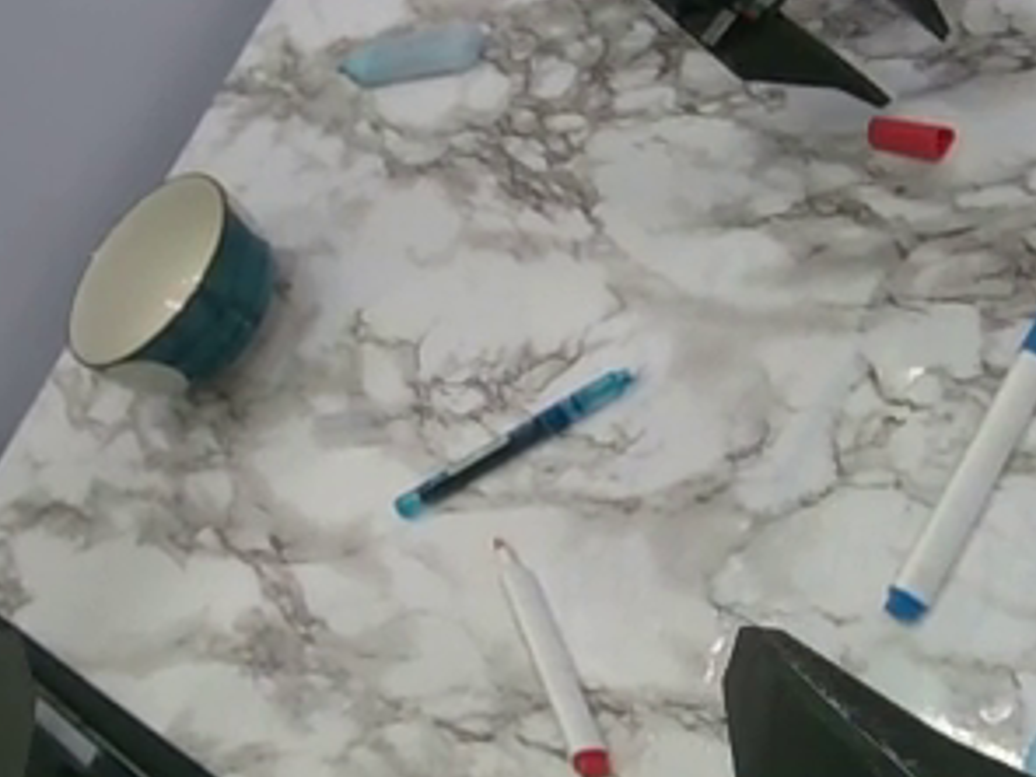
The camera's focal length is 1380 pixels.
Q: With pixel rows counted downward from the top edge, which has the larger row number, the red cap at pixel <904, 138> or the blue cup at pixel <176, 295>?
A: the blue cup
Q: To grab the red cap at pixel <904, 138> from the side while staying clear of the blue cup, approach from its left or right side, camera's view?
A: right
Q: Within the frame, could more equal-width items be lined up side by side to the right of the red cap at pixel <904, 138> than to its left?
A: no
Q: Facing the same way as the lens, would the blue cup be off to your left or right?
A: left
